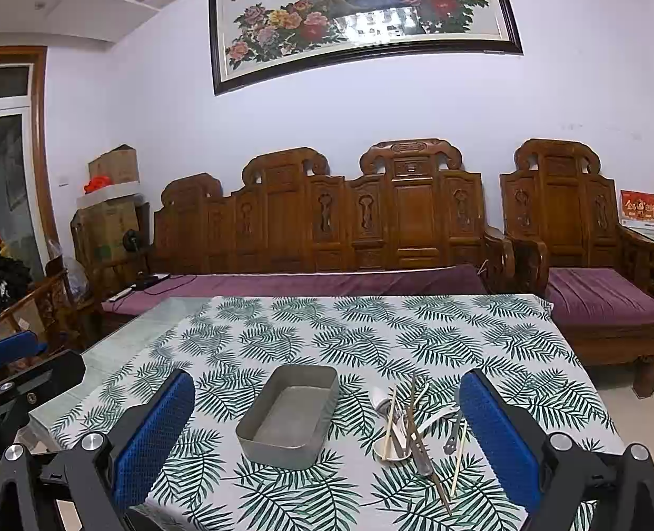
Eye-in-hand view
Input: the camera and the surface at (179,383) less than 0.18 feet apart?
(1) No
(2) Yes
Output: (1) No
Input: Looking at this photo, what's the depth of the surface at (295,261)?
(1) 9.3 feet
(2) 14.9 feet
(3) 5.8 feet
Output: (3) 5.8 feet
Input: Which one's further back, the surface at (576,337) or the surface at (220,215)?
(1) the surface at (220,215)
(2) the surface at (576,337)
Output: (1) the surface at (220,215)
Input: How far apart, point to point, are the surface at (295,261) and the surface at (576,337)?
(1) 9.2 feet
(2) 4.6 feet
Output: (2) 4.6 feet
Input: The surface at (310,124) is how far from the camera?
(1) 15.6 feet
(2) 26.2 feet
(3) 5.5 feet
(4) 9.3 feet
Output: (3) 5.5 feet
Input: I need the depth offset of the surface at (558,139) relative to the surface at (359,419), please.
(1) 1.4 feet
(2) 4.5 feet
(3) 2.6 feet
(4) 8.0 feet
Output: (3) 2.6 feet
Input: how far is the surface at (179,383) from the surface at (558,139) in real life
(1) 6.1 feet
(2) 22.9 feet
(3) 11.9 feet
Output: (1) 6.1 feet
